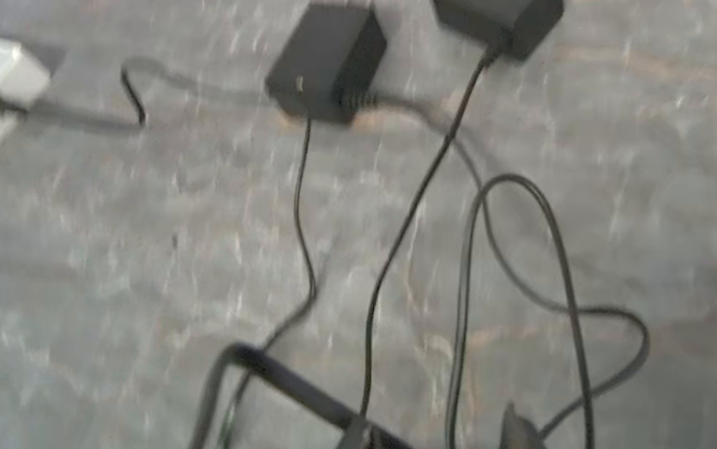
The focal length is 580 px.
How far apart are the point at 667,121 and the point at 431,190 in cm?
9.4

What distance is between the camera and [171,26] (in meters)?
0.340

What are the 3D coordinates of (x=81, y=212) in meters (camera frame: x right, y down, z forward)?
(-0.127, -0.008, 0.293)

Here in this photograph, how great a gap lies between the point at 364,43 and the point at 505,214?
9.7cm

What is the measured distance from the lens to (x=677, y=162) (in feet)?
0.643

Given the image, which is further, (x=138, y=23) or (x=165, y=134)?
(x=138, y=23)

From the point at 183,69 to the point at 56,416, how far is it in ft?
0.526

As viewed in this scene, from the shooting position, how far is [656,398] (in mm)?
170

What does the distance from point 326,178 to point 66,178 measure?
14.2 cm

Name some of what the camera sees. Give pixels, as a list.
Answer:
- black cable (300, 385)

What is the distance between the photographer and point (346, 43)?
0.802ft

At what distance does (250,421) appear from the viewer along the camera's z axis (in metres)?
0.216

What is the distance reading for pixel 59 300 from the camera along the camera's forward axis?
0.894 ft

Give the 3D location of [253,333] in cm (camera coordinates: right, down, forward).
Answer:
(-3.7, 3.5, 23.0)

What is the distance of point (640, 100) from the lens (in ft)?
0.695

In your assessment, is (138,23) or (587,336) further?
(138,23)

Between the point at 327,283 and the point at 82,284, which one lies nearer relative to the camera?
the point at 327,283

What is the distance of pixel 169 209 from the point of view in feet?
0.898
